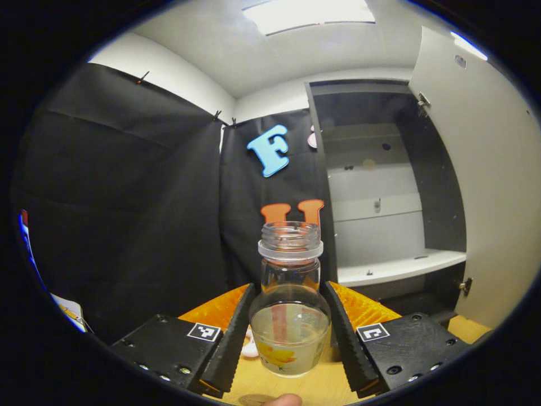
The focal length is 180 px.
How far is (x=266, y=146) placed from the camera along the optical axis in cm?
101.5

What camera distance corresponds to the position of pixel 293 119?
40.32 inches

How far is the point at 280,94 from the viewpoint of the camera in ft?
5.492

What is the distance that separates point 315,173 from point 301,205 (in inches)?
7.91

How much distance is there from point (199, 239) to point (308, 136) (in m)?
0.849

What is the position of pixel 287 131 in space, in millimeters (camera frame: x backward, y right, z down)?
(-1009, 89, -494)

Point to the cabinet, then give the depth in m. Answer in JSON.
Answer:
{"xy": [387, 186], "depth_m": 0.527}

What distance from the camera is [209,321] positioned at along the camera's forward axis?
0.265 ft

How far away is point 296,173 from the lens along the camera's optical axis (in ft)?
2.981

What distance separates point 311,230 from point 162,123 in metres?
0.969

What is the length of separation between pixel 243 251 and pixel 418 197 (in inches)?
32.69

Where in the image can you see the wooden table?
(324,385)

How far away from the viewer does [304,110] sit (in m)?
1.032

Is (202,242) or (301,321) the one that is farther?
(202,242)

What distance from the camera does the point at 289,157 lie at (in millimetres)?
949

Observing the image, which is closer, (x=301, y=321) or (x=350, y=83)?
(x=301, y=321)

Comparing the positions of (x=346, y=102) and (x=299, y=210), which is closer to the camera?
(x=346, y=102)

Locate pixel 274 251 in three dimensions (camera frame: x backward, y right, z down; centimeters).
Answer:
(-9.9, 0.2, 3.2)

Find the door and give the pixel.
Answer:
(487,186)

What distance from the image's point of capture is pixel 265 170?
38.51 inches
